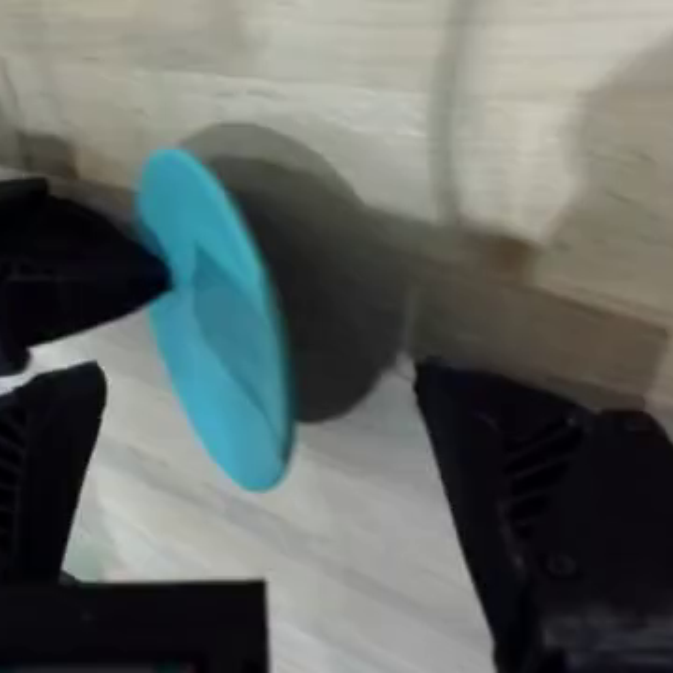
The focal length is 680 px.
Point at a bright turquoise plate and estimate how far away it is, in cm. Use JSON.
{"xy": [215, 318], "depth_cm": 23.4}
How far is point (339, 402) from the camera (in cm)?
24.7
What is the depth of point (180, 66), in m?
0.219
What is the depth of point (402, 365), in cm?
22.3
